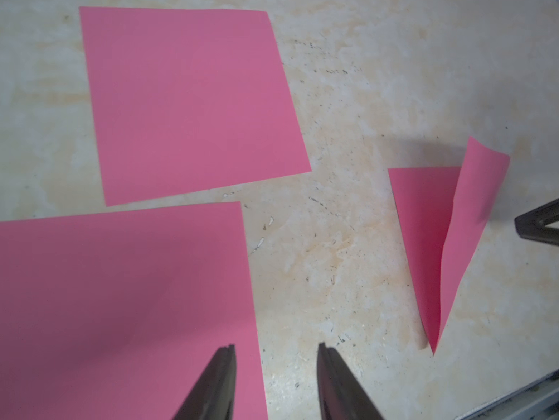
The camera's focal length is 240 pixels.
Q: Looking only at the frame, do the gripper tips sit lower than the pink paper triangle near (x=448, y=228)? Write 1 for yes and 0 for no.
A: 1
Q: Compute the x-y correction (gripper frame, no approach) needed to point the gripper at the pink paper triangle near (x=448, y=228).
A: 20.6 cm right, then 4.8 cm down
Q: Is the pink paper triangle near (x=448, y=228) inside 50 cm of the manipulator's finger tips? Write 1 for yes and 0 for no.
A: 1
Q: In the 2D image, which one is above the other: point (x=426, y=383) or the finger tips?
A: the finger tips
